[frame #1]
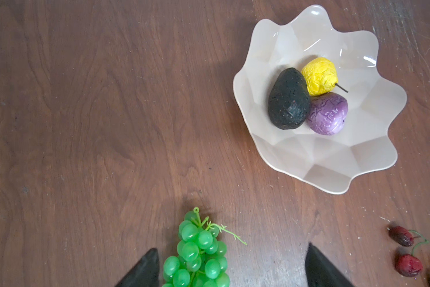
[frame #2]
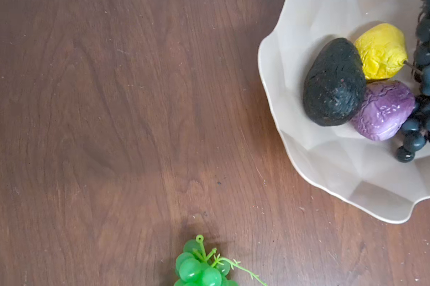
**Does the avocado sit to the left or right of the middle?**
Right

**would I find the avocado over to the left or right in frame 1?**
Right

